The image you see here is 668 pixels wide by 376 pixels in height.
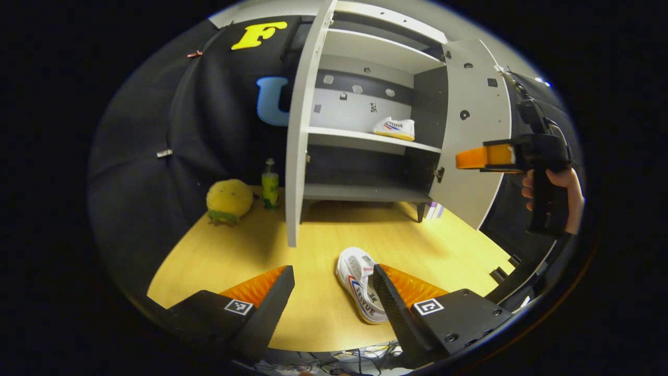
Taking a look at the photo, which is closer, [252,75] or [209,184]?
[252,75]

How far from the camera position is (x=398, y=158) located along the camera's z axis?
75.0 centimetres

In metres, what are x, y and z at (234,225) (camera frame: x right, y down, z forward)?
(-0.309, 0.128, 0.444)

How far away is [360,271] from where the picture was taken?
281 mm

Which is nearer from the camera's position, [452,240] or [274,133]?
[452,240]

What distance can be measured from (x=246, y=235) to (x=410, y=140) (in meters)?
0.595

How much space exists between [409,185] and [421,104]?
427mm

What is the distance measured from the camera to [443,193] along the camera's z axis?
0.474 meters

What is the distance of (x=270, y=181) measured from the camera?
51.9 cm

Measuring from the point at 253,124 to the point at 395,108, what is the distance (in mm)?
681

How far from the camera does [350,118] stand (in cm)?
66.5

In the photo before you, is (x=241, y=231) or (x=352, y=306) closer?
(x=352, y=306)

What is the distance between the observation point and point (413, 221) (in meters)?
0.605

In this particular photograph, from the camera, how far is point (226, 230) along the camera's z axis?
418 millimetres

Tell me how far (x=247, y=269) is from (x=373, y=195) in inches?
16.92

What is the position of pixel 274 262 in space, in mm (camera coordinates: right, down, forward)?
(-141, 198, 348)

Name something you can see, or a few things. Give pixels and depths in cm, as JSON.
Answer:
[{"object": "yellow plush toy", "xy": [228, 200], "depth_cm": 45.2}, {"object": "small bottle", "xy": [270, 185], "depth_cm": 52.6}, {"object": "wooden tabletop", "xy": [229, 255], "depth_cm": 33.2}]

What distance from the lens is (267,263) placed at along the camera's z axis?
0.340 m
